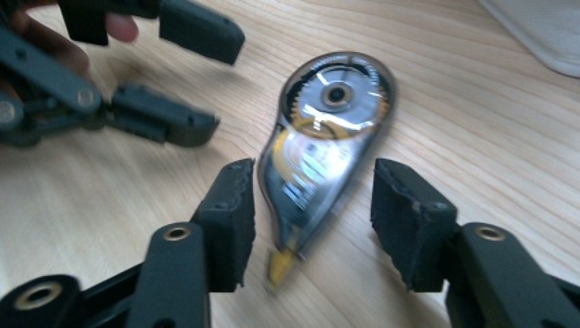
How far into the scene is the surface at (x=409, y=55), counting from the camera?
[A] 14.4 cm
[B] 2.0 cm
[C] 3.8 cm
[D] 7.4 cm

A

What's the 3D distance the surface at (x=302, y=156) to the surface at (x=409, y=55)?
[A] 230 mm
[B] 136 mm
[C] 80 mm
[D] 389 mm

C

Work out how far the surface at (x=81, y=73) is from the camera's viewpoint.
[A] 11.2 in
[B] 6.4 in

B

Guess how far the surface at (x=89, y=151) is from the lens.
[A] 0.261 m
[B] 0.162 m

B

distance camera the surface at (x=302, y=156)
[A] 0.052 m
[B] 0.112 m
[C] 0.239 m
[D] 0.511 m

B

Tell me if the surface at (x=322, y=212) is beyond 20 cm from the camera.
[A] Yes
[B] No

B

